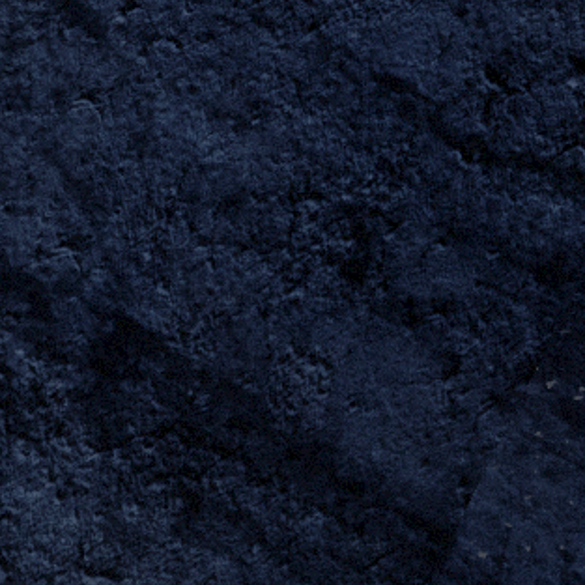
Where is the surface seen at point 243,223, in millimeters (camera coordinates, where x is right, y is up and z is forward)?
(-86, 132, 1112)

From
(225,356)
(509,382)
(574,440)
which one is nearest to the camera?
(509,382)

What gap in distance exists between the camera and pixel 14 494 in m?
1.15

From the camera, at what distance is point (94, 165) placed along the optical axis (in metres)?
1.16

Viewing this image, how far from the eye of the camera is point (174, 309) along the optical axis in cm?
112

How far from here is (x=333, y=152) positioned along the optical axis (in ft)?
3.60

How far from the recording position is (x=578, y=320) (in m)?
3.30

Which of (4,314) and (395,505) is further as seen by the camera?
(4,314)

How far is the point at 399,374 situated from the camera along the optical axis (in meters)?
1.06

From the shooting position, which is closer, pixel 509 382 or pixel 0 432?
pixel 509 382

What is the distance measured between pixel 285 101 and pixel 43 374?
678 millimetres

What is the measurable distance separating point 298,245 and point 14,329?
558 millimetres

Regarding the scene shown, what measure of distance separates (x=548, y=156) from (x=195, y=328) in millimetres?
713

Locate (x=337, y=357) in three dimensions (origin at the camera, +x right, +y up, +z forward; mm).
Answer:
(84, -114, 1073)

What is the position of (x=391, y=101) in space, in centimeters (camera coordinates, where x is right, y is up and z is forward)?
(19, 36, 109)

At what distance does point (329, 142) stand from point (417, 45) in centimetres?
25

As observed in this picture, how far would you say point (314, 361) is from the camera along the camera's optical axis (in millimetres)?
1079

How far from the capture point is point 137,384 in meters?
1.12

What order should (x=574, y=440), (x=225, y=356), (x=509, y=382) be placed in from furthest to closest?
(x=574, y=440)
(x=225, y=356)
(x=509, y=382)

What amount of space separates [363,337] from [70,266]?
1.86ft

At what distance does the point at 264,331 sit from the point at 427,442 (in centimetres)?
35

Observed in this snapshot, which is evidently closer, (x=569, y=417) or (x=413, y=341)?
(x=413, y=341)

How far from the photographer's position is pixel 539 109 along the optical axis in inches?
41.1
